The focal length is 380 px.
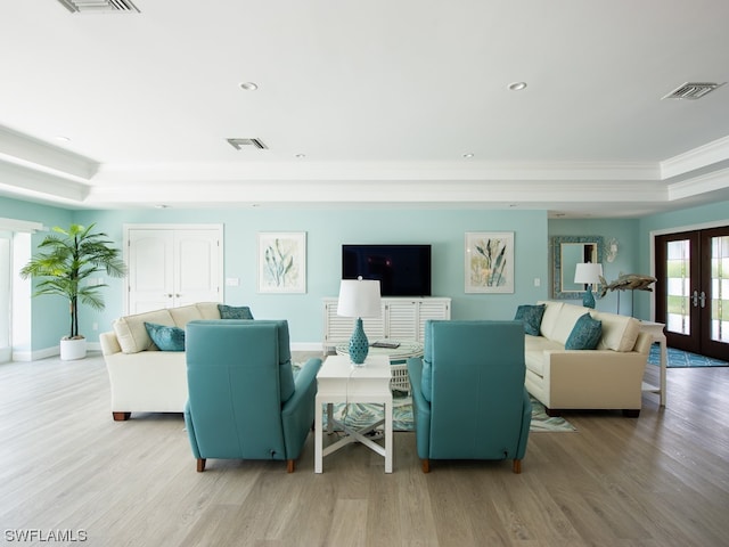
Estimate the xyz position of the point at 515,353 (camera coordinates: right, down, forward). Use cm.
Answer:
(89, 47, 224)

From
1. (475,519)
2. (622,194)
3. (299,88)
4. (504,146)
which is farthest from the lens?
(622,194)

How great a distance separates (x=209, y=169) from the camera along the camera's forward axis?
496cm

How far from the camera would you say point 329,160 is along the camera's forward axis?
4691 mm

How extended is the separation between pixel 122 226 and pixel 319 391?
5367mm

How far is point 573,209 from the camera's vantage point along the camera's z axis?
18.8ft

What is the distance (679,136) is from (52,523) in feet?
18.8

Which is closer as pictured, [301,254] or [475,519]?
[475,519]

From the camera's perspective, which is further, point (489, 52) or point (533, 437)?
point (533, 437)

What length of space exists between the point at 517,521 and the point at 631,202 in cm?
498

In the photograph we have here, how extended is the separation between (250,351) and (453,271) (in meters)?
4.36

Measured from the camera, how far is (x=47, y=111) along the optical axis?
328cm

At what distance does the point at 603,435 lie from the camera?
2992 mm

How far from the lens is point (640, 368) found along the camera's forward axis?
132 inches

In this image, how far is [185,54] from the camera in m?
2.42

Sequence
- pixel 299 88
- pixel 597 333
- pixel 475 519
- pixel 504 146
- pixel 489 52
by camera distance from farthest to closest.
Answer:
pixel 504 146
pixel 597 333
pixel 299 88
pixel 489 52
pixel 475 519

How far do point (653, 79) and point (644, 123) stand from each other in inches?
37.1

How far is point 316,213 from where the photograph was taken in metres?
6.08

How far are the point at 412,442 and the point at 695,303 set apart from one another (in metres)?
6.00

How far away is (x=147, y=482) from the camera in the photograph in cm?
233

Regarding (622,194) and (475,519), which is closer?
(475,519)

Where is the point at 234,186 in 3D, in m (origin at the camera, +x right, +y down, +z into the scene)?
(-1.82, -1.22, 5.32)

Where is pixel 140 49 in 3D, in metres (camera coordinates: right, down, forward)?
(-1.40, -1.40, 2.38)
